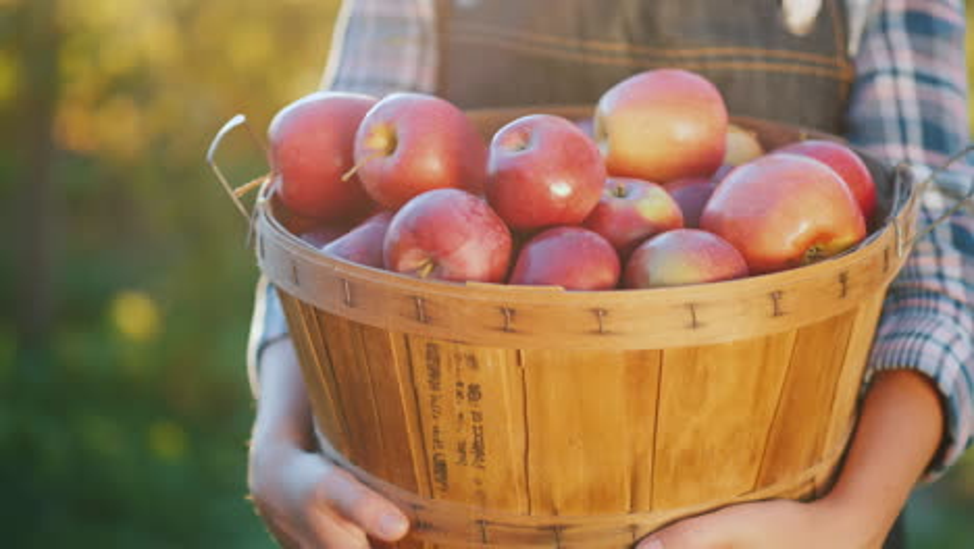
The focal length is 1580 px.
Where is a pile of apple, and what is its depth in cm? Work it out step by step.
Pixel: (565, 190)
Endpoints: (273, 173), (873, 202)
Apparent size = √((873 - 273)² + (202 - 173)²) = 601 px
Actual size ≈ 33.9 cm
Depth = focal length × actual size / apparent size = 1580 × 33.9 / 601 = 89.1 cm
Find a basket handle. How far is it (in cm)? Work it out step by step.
Pixel: (219, 173)
Endpoints: (229, 119), (244, 219)
Apparent size = √((244 - 229)² + (219 - 119)²) = 101 px
Actual size ≈ 6.0 cm
Depth = focal length × actual size / apparent size = 1580 × 6.0 / 101 = 93.9 cm
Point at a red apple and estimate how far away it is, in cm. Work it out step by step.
Pixel: (783, 213)
Endpoints: (704, 208), (862, 217)
Apparent size = √((862 - 704)² + (217 - 208)²) = 158 px
Actual size ≈ 8.9 cm
Depth = focal length × actual size / apparent size = 1580 × 8.9 / 158 = 89.0 cm
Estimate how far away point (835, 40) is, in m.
1.107
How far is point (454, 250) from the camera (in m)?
0.834
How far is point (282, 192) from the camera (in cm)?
95.7
